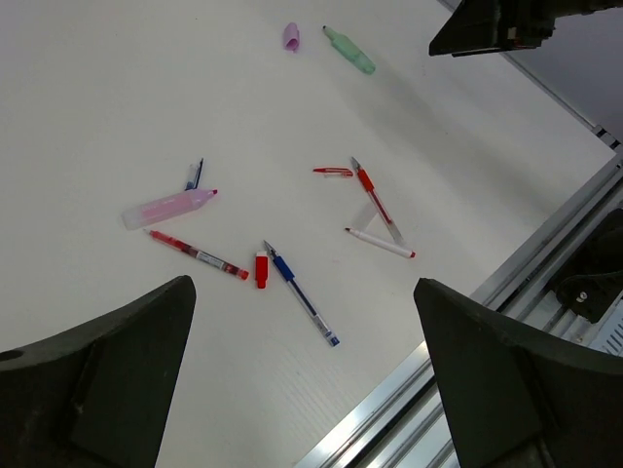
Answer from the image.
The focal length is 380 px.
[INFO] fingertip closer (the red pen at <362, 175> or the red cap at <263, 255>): the red cap
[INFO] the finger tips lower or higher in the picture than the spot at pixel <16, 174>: lower
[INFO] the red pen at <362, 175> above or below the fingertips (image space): above
